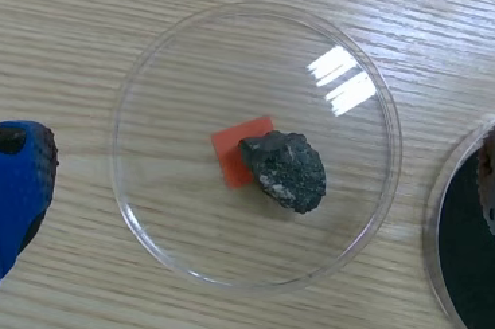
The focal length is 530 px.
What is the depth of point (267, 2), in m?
0.19
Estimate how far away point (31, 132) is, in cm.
10.0
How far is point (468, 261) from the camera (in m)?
0.17
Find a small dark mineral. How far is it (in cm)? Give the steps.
Pixel: (287, 168)
Edges: (266, 134), (313, 208)
Apparent size = √((313 − 266)² + (208 − 134)²) = 88 px
Actual size ≈ 2.7 cm
Distance from the camera = focal length × actual size / apparent size = 530 × 2.7 / 88 = 16.3 cm
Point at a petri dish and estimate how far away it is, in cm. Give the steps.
Pixel: (238, 63)
Edges: (112, 148), (400, 148)
Apparent size = 400 − 112 = 288 px
Actual size ≈ 9.8 cm
Distance from the camera = focal length × actual size / apparent size = 530 × 9.8 / 288 = 18.0 cm
